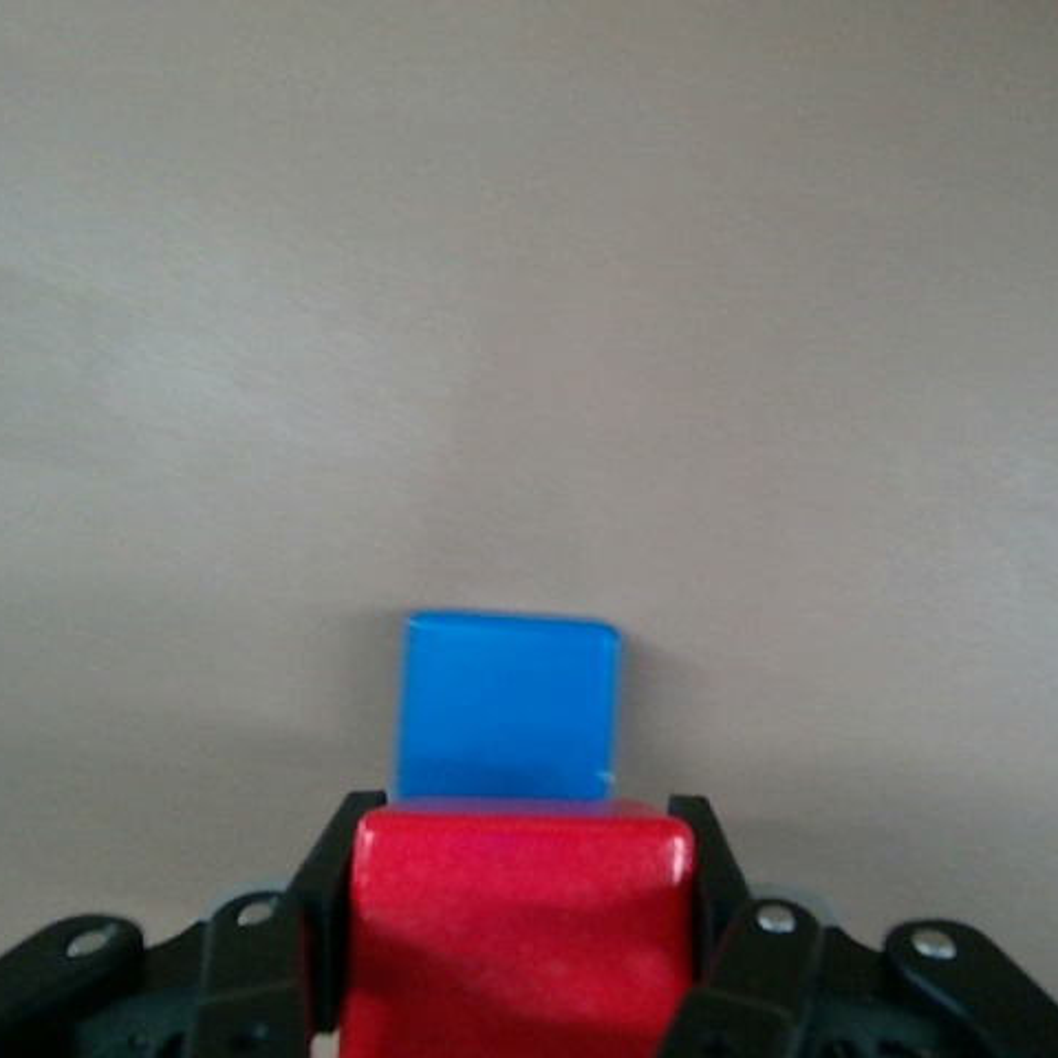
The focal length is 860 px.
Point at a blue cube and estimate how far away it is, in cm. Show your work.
Location: (510, 708)
Edge pixels: (400, 705), (618, 713)
Apparent size = √((618 − 400)² + (713 − 705)²) = 218 px
Real size ≈ 5.2 cm
Distance = focal length × real size ÷ apparent size = 860 × 5.2 ÷ 218 = 20.5 cm
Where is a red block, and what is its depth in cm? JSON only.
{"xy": [519, 926], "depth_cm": 12.6}
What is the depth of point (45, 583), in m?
0.244
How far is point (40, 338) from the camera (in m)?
0.247
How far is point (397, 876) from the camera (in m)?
0.126
